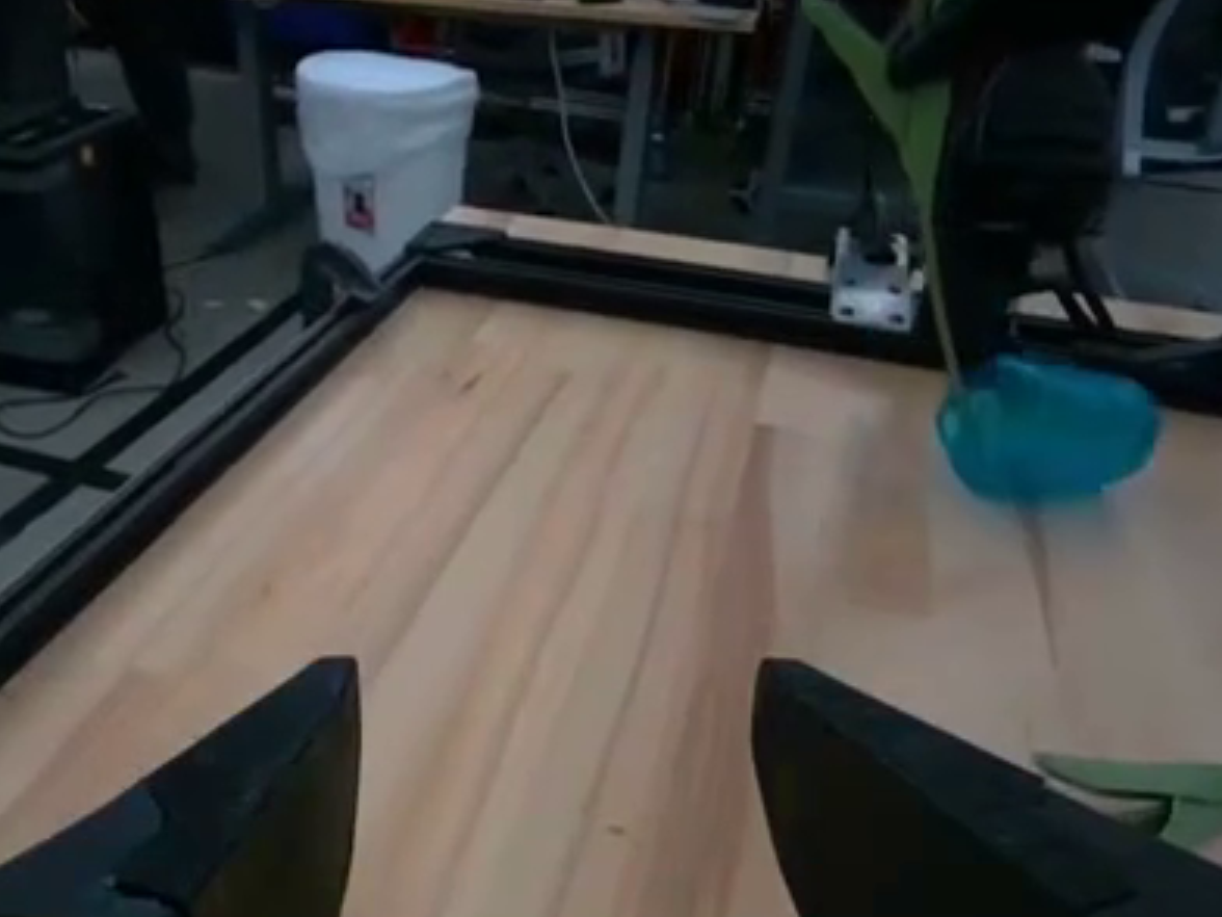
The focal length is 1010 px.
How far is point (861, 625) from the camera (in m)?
0.428
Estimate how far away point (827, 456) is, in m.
0.541
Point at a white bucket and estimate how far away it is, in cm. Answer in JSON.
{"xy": [388, 104], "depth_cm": 228.0}
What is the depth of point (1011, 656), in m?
0.414
